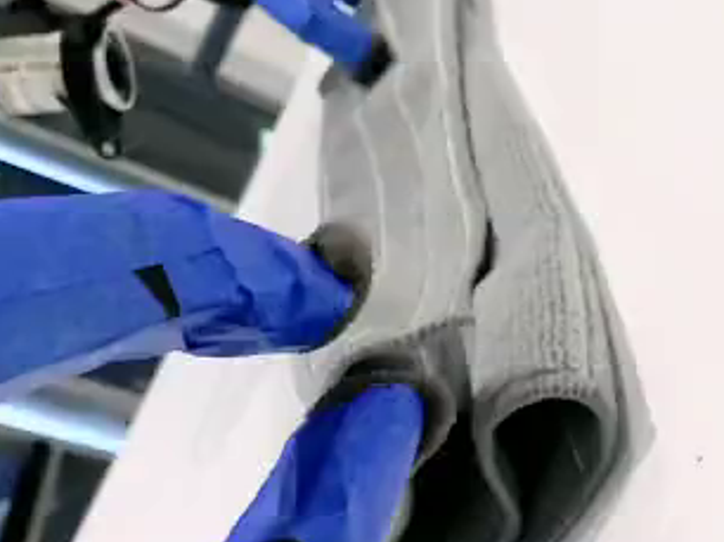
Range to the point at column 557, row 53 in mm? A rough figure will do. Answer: Close to 299 millimeters.
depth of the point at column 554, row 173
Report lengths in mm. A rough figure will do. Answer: 271 millimeters.
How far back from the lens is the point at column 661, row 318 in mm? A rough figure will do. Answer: Roughly 207 millimeters.
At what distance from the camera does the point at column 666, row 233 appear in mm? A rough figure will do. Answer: Close to 216 millimeters.
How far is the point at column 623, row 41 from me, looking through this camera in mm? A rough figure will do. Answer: Around 262 millimeters.
